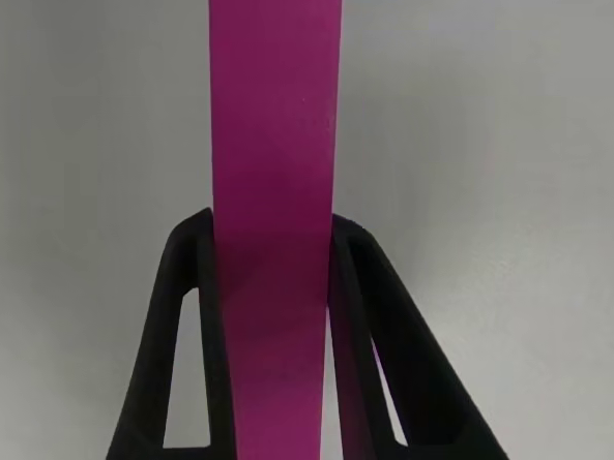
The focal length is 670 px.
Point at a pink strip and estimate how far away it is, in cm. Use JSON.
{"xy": [279, 104], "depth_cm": 10.7}
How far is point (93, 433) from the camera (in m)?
0.182
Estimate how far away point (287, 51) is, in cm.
10.4
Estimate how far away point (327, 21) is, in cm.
10.2
